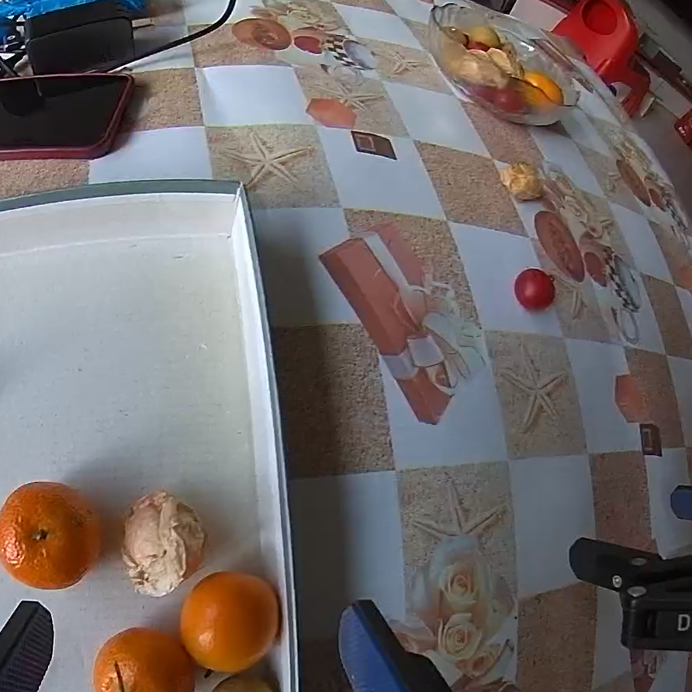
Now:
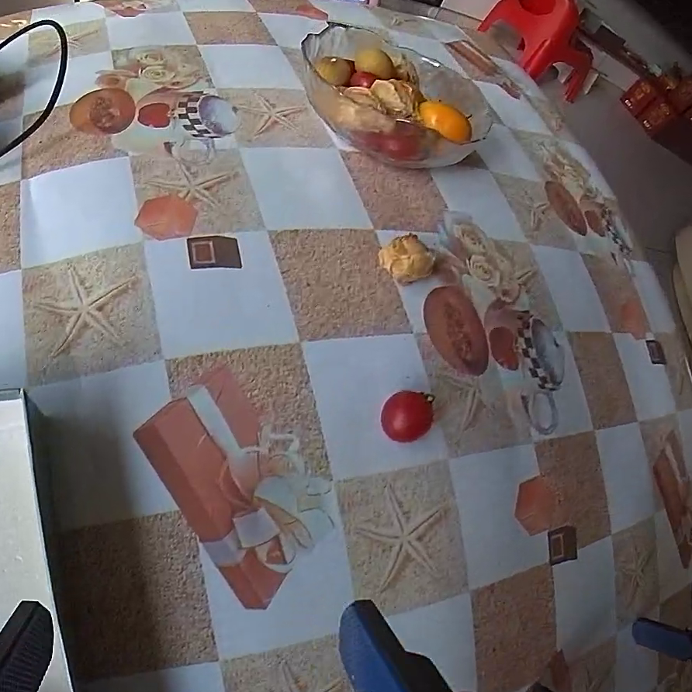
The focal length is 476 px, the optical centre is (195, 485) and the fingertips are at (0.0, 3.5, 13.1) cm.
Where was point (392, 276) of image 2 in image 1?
[510, 192]
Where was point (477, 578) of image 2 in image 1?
[592, 444]
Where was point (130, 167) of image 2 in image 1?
[295, 75]
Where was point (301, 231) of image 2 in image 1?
[438, 146]
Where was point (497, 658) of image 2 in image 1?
[610, 526]
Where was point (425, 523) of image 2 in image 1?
[551, 383]
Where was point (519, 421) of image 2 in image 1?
[611, 326]
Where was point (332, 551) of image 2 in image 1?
[485, 386]
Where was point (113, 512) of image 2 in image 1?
[299, 318]
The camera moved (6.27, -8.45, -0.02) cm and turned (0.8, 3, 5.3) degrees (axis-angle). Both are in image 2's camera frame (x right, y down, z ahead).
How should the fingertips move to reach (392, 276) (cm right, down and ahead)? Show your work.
In image 1: (510, 192)
Lens distortion: too large to triangulate
Estimated depth: about 21.7 cm
Right of the camera: about 10.4 cm
Down from the camera: about -11.0 cm
Offset = (right, down, depth) - fingertips = (10.4, -11.0, 21.7) - (0.0, 3.5, 13.1) = (10.4, -14.5, 8.6) cm
Is that point where the fingertips would close? no
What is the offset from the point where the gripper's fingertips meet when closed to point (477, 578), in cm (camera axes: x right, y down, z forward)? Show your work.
In image 1: (592, 444)
Lens distortion: too large to triangulate
Estimated depth: about 20.1 cm
Right of the camera: about 13.9 cm
Down from the camera: about 4.5 cm
Offset = (right, down, depth) - fingertips = (13.9, 4.5, 20.1) - (0.0, 3.5, 13.1) = (13.9, 1.0, 7.0) cm
Is that point where the fingertips would close? no
